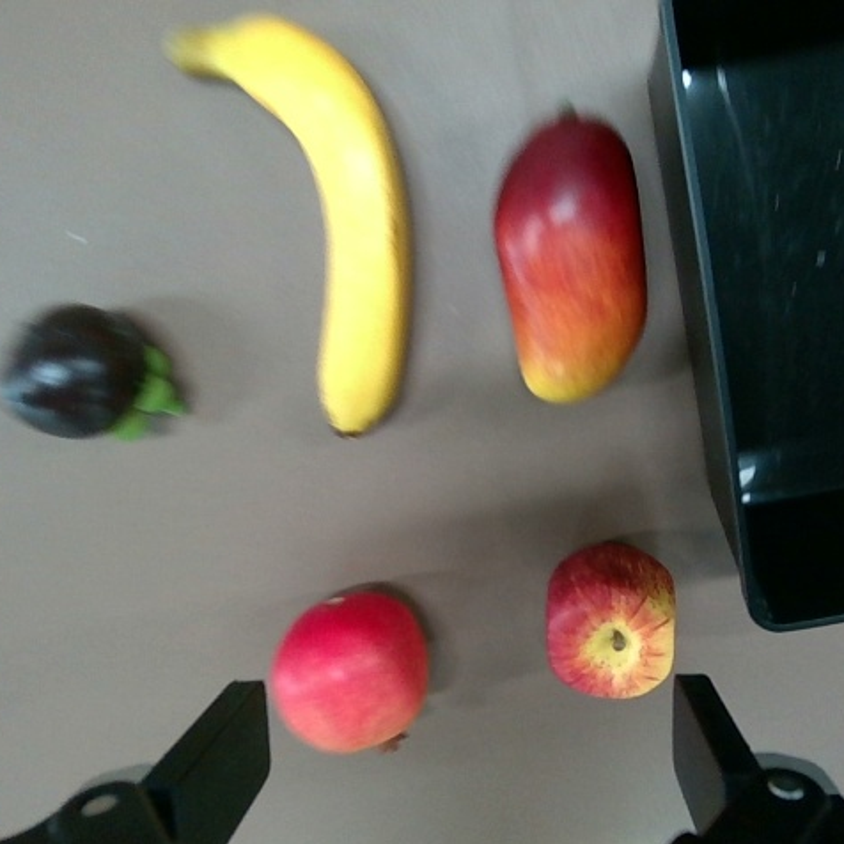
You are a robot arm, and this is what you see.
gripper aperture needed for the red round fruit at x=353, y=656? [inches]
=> approximately 3.0 inches
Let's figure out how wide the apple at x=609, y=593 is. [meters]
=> approximately 0.059 meters
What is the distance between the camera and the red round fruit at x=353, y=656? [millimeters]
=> approximately 328 millimeters
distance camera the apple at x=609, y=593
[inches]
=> approximately 12.4 inches
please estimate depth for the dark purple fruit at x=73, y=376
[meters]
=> approximately 0.302 meters
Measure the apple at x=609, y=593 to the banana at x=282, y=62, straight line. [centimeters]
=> approximately 26.8 centimeters
